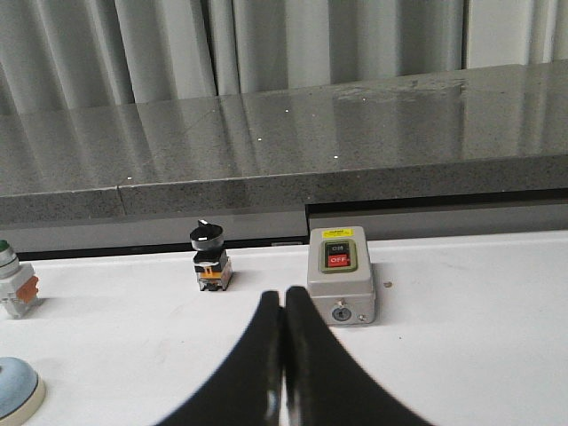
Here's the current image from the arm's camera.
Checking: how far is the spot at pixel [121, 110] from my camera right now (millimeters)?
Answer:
1046 millimeters.
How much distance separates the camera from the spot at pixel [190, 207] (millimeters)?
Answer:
526 millimeters.
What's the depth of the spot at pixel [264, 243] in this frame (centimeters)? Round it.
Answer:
55 centimeters.
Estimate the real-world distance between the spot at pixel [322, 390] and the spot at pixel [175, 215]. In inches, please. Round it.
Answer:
19 inches.
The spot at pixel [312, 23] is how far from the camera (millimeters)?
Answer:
1028 millimeters.
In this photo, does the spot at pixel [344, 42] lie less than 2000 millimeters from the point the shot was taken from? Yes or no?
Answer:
Yes.
